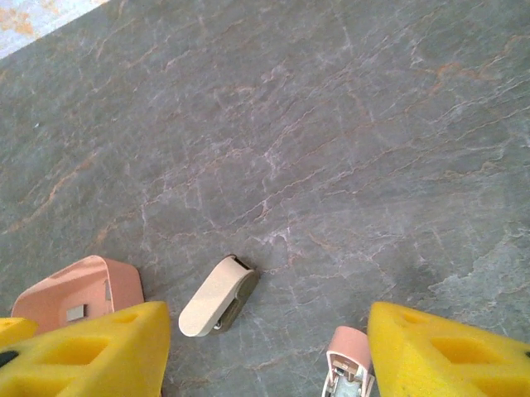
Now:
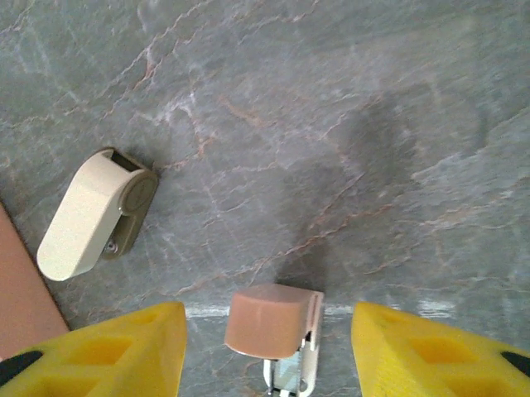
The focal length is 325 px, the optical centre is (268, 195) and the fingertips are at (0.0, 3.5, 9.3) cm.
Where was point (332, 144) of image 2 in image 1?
[375, 263]
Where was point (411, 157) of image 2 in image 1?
[426, 275]
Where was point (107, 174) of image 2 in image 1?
[232, 270]
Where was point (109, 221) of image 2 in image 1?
[228, 300]
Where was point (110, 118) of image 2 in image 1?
[233, 238]
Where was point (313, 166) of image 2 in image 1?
[363, 277]
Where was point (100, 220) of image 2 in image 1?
[224, 298]
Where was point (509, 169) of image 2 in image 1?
[490, 287]
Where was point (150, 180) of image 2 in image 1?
[255, 277]
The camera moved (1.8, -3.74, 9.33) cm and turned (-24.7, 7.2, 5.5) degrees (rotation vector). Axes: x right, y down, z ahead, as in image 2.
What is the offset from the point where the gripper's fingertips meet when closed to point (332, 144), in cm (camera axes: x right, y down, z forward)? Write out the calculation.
Match in image 1: (375, 263)
Lens distortion: small
With the camera's turn undone = (375, 263) rotated by (24.7, -7.2, -5.5) degrees = (331, 112)
Disparity in y = 112 - 144 = -32 px
Pixels from centre = 112 - 195 = -83 px
Depth = (focal length × move down - pixels from centre × move ahead) / disparity = (325 × (-3.74) - (-83) × 9.33) / (-32) = (-1215.5 - (-774.39)) / (-32) = -441.11 / (-32) = 13.8 cm
Right of the camera = (x - centre x) × depth / focal length = (332 - 268) × 13.8 / 325 = 2.7 cm
Down from the camera = (y - centre y) × depth / focal length = (144 - 195) × 13.8 / 325 = -2.2 cm
From the fingertips = (right, down, depth) - fingertips = (2.7, -2.2, 13.8) - (0.0, 3.5, 9.3) = (2.7, -5.7, 4.5) cm
If I closed now, would that point be between the fingertips? no
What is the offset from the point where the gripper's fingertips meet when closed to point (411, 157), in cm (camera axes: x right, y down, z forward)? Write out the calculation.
Match in image 1: (426, 275)
Lens distortion: small
With the camera's turn undone = (426, 275) rotated by (24.7, -7.2, -5.5) degrees = (377, 119)
Disparity in y = 119 - 157 = -38 px
Pixels from centre = 119 - 195 = -76 px
Depth = (focal length × move down - pixels from centre × move ahead) / disparity = (325 × (-3.74) - (-76) × 9.33) / (-38) = (-1215.5 - (-709.08)) / (-38) = -506.42 / (-38) = 13.3 cm
Right of the camera = (x - centre x) × depth / focal length = (411 - 268) × 13.3 / 325 = 5.9 cm
Down from the camera = (y - centre y) × depth / focal length = (157 - 195) × 13.3 / 325 = -1.6 cm
From the fingertips = (right, down, depth) - fingertips = (5.9, -1.6, 13.3) - (0.0, 3.5, 9.3) = (5.9, -5.1, 4.0) cm
If I closed now, would that point be between the fingertips? no
